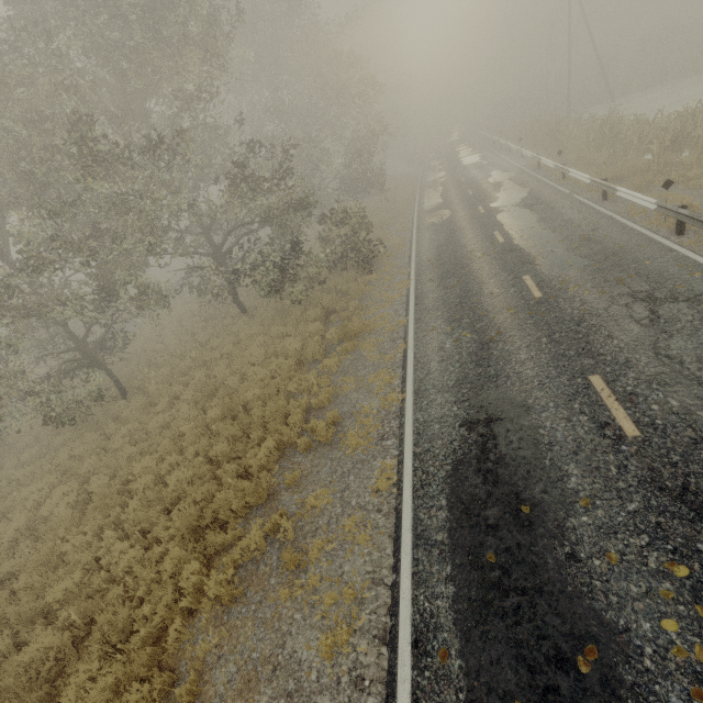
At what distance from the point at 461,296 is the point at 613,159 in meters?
13.7

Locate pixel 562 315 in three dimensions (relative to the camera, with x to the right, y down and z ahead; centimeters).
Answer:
(513, -87, 853)

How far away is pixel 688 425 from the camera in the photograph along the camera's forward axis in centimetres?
526

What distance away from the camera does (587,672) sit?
11.8ft

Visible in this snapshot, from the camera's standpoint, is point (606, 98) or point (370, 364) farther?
point (606, 98)

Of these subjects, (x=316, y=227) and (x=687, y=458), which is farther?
(x=316, y=227)

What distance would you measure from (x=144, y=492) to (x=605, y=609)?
1004 cm

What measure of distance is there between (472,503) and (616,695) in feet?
7.96

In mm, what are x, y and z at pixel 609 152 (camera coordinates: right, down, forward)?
(13328, -10316, 18188)

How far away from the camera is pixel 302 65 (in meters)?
23.1

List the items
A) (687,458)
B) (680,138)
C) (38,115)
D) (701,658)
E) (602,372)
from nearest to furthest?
(701,658) < (687,458) < (602,372) < (38,115) < (680,138)

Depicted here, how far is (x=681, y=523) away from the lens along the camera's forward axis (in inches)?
169

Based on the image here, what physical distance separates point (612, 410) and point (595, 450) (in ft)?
3.09

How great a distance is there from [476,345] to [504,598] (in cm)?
568

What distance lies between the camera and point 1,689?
6.12 meters

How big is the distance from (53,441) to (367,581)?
15254mm

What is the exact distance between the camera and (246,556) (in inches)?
253

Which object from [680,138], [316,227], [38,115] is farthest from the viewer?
[316,227]

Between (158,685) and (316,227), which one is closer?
(158,685)

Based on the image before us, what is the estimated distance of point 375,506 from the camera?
21.0ft

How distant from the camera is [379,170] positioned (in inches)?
956
